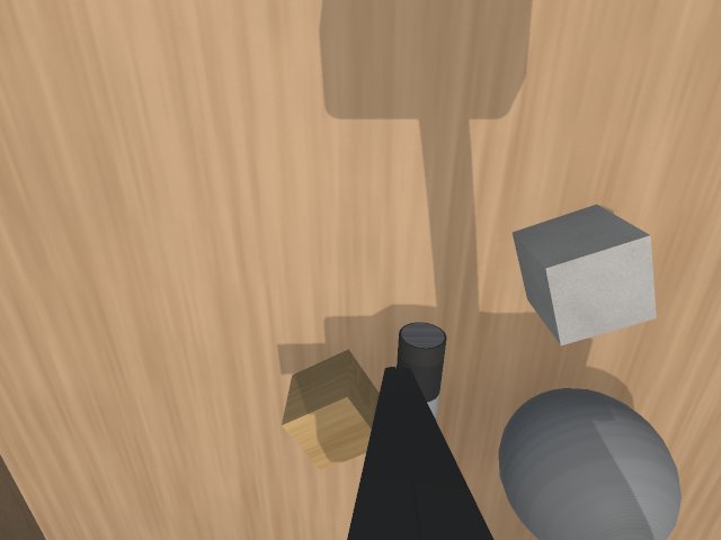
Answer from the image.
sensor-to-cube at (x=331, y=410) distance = 175 millimetres.
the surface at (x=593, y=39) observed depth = 145 millimetres.
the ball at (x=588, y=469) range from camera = 158 millimetres.
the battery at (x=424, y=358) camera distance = 178 millimetres.
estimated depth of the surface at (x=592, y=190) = 168 millimetres.
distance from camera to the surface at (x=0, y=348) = 199 millimetres.
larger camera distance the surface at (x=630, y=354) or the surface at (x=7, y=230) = The surface at (x=630, y=354).
